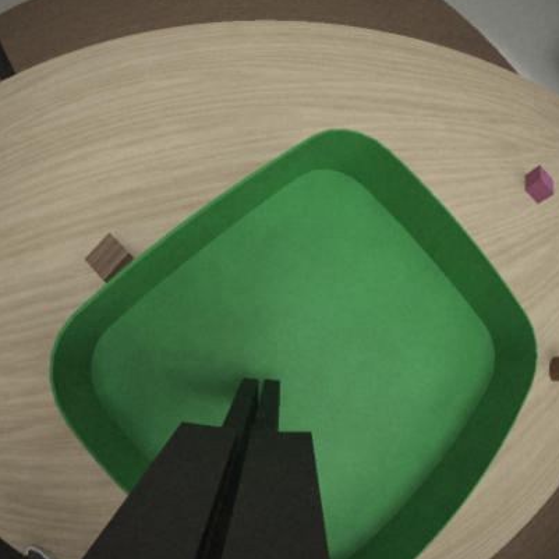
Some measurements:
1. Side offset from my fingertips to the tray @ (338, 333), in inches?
right by 1.7
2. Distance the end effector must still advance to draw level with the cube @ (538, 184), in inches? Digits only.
4.0
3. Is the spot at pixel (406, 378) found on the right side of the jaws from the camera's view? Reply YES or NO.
YES
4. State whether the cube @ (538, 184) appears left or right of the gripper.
right
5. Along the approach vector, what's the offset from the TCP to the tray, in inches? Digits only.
1.1
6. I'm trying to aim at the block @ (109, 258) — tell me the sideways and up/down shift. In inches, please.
left by 3.5, then up by 2.8
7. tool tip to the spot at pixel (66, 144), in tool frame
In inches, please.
left by 6.4, then up by 6.4, then forward by 1.1
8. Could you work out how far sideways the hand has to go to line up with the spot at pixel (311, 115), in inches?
right by 1.3
